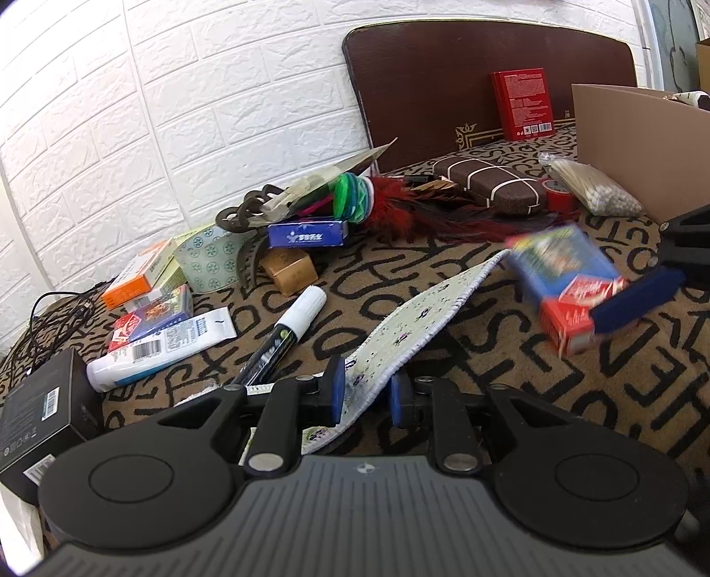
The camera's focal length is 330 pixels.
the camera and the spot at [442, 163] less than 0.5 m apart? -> Yes
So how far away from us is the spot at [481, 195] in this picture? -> 0.255 m
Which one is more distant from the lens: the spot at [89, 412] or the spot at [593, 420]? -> The spot at [89, 412]
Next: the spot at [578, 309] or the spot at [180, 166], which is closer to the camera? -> The spot at [578, 309]
